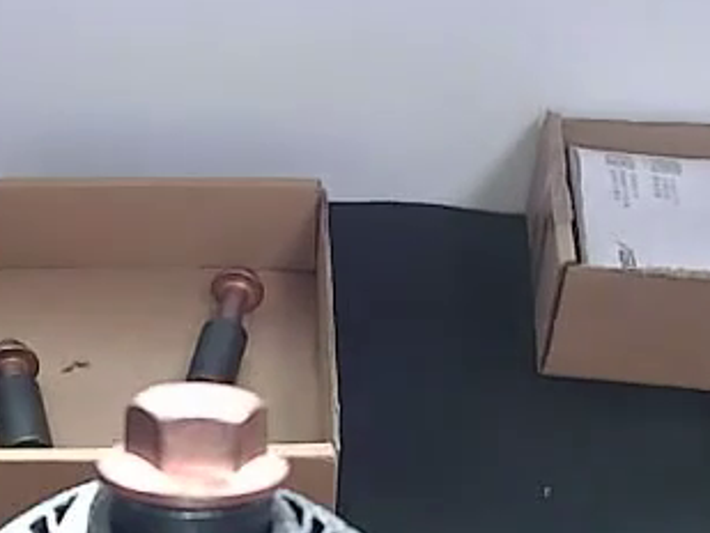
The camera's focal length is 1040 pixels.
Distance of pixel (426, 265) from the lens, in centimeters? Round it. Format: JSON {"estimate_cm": 46}
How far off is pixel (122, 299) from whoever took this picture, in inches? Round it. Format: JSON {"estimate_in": 16}
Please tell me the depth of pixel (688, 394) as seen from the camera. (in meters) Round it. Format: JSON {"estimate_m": 0.39}
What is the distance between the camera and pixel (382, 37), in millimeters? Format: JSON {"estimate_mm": 444}
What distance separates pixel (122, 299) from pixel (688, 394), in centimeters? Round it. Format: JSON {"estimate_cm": 22}
